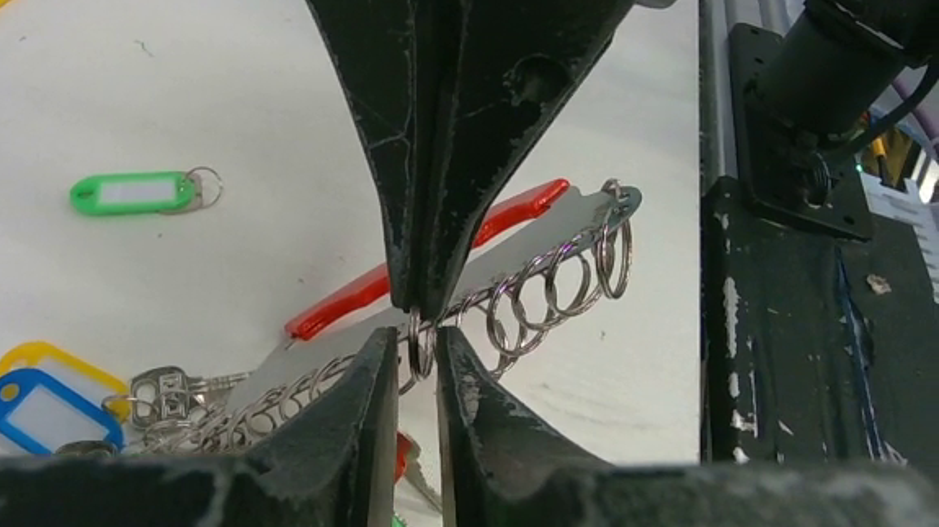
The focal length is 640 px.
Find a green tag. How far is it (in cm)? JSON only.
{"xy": [167, 191], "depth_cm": 27.3}
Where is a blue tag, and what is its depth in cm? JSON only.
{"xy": [30, 405], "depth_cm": 20.9}
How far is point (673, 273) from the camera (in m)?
0.304
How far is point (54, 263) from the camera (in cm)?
24.5
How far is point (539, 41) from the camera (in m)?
0.077
